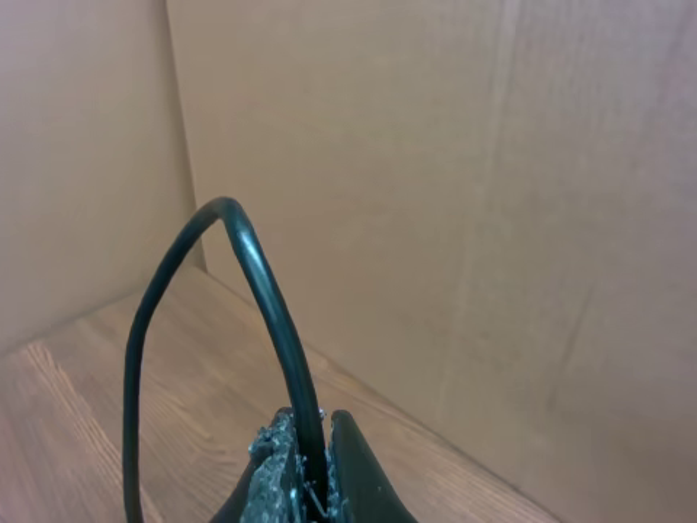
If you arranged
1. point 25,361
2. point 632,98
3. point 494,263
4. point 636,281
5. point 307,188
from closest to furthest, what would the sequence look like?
point 632,98
point 636,281
point 494,263
point 307,188
point 25,361

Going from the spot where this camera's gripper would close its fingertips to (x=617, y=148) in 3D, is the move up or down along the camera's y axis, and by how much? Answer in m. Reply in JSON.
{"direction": "up", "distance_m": 0.133}

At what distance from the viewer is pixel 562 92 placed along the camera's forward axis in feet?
1.426

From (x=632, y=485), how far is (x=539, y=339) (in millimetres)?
196

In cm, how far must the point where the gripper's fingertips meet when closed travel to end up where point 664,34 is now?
42.4

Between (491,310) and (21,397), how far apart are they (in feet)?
2.718

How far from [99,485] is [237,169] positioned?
22.44 inches

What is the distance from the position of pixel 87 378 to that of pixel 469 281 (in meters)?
0.722

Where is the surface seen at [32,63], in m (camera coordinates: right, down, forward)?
(-0.536, -0.336, 0.764)

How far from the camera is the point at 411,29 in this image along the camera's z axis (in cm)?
51.2

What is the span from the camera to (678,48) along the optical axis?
36.6cm

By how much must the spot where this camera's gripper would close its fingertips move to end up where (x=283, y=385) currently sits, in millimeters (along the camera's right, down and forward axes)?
(-113, 190, 755)

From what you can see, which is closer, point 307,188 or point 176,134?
point 307,188

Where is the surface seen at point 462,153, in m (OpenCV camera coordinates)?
(0.127, -0.121, 0.532)

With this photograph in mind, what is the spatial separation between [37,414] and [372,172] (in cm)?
71.0

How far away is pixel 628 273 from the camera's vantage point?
1.512ft

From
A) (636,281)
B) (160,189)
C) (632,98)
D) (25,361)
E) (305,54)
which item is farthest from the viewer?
(160,189)

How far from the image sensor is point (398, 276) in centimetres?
68.6

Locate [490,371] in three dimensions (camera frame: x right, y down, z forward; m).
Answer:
(0.187, 0.146, 0.636)

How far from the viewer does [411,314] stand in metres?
0.700

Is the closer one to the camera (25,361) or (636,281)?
(636,281)

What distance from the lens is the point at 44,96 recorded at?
0.796m

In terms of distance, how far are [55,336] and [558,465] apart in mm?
956

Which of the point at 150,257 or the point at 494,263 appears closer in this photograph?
the point at 494,263

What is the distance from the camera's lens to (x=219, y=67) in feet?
2.594

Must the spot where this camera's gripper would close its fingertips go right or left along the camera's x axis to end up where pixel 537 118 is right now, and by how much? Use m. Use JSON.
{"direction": "right", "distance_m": 0.186}

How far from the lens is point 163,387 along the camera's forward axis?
2.776ft
